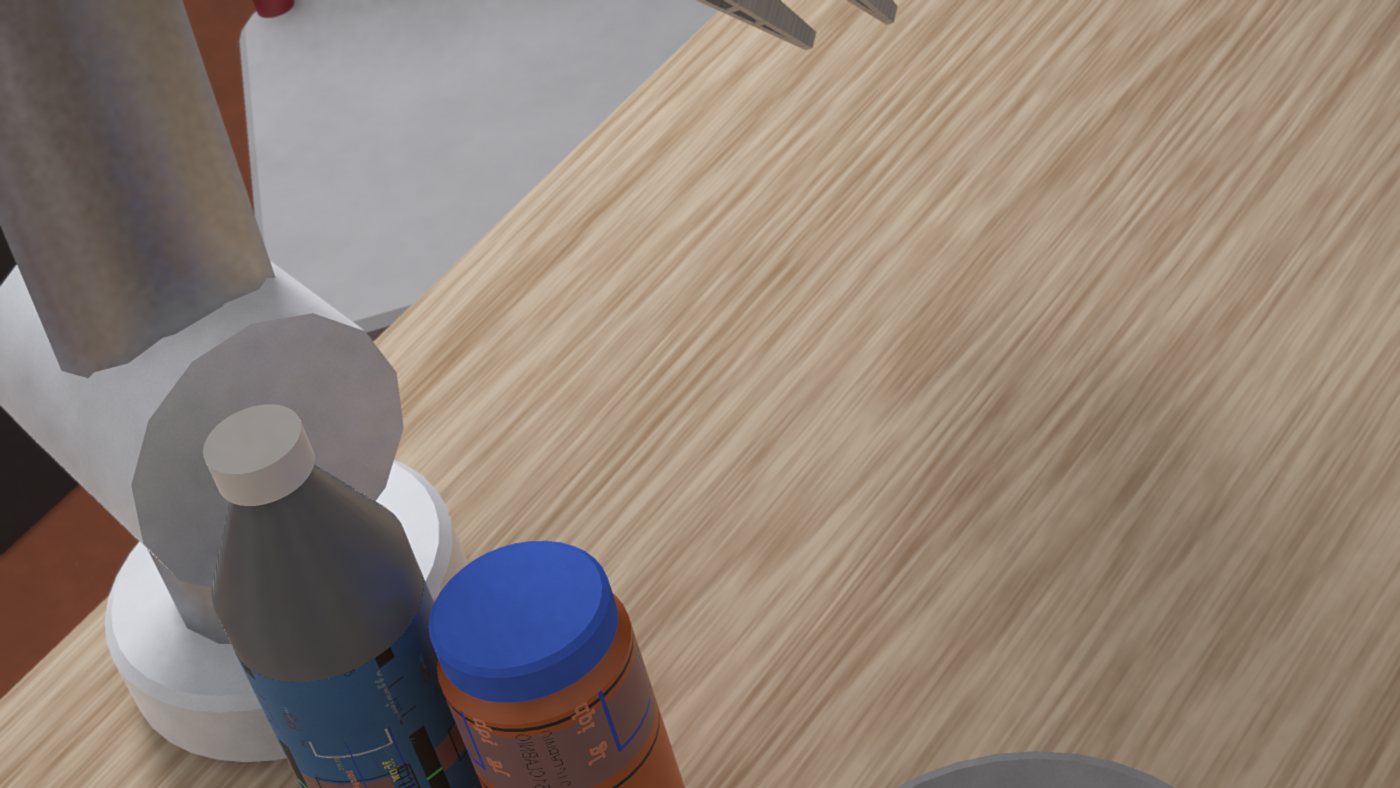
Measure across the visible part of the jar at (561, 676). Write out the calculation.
Physical size ≈ 6.0 cm
Edge pixels: (452, 713), (640, 651)
Size in pixels = √((640 − 452)² + (713 − 651)²) = 198 px
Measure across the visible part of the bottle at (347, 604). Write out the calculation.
Physical size ≈ 6.1 cm
Edge pixels: (234, 650), (422, 574)
Size in pixels = √((422 − 234)² + (650 − 574)²) = 203 px
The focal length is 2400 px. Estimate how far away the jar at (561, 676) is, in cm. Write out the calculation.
Depth = focal length × physical size / size in pixels = 2400 × 6.0 / 198 = 72.7 cm
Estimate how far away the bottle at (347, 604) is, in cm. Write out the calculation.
Depth = focal length × physical size / size in pixels = 2400 × 6.1 / 203 = 72.1 cm
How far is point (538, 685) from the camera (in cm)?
70.6
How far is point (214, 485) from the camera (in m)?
0.777
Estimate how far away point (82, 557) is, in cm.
202.8
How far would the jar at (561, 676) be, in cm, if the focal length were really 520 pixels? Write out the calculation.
Depth = focal length × physical size / size in pixels = 520 × 6.0 / 198 = 15.8 cm
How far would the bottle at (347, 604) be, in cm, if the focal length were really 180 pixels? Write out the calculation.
Depth = focal length × physical size / size in pixels = 180 × 6.1 / 203 = 5.4 cm
